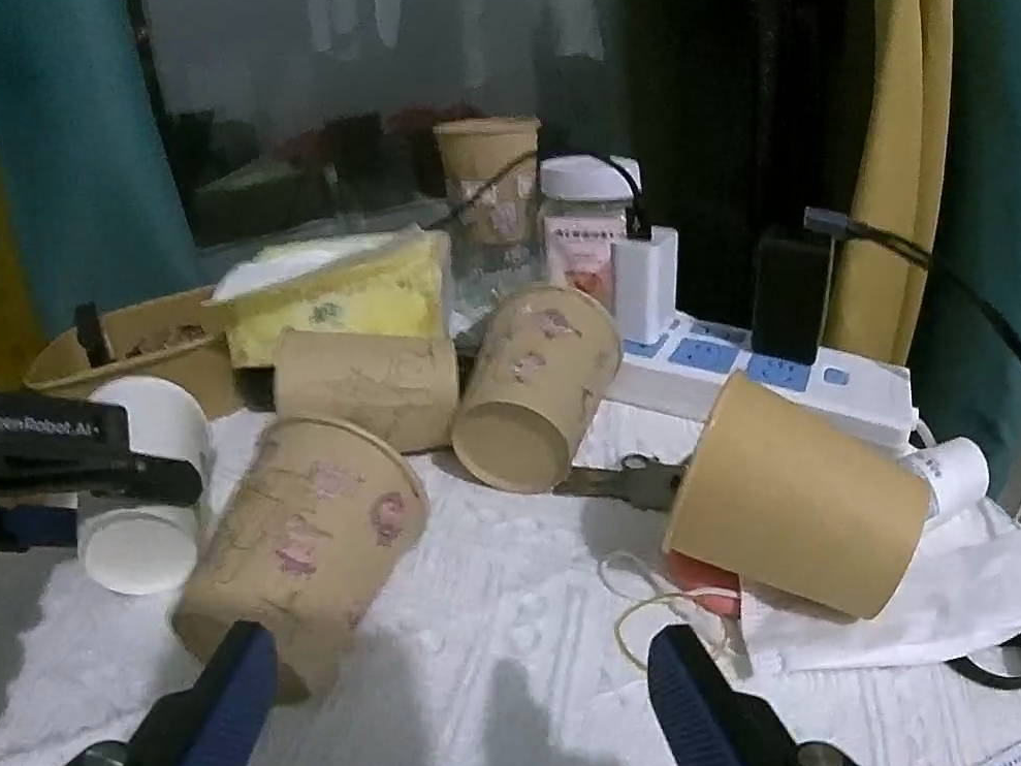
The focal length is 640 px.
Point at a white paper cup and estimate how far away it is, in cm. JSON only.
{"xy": [130, 546], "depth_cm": 24.0}
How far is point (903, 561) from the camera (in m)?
0.161
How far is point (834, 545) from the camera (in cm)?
17.2
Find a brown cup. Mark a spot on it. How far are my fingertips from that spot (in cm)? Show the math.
Where the fingertips would meet: at (462, 636), depth ≈ 12.9 cm
Brown cup: at (549, 355), depth ≈ 27.7 cm
Ahead = object depth - fingertip depth = 27.7 - 12.9 = 14.8 cm
Right of the fingertips ≈ 4.0 cm
Down from the fingertips ≈ -8.3 cm
Distance = √(ahead² + right² + down²) = √(14.8² + 4.0² + (-8.3)²) = 17.4 cm
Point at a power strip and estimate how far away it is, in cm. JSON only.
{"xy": [675, 374], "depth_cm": 31.2}
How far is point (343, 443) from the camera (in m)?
0.217
